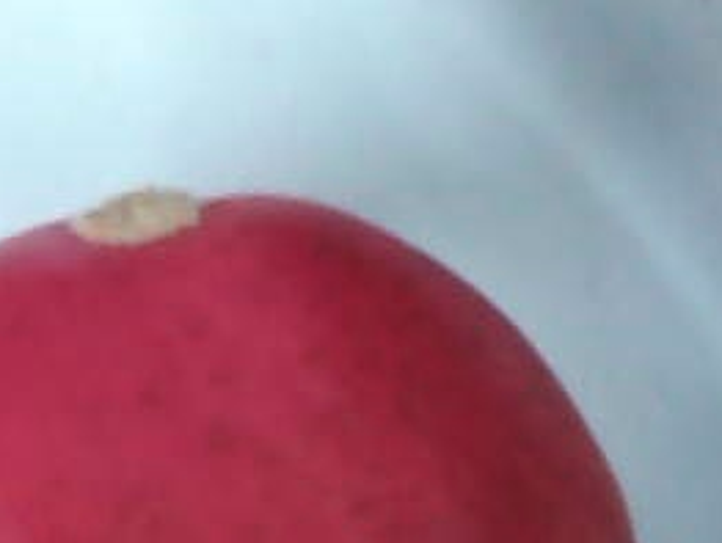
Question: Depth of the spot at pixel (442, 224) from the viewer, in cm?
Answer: 17.5 cm

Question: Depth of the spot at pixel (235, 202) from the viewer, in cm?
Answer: 10.5 cm

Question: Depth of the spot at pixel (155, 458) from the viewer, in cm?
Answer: 8.2 cm

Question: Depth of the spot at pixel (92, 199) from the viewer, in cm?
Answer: 17.5 cm

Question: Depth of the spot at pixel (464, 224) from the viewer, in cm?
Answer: 17.5 cm

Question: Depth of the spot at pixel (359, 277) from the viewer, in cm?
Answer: 9.7 cm

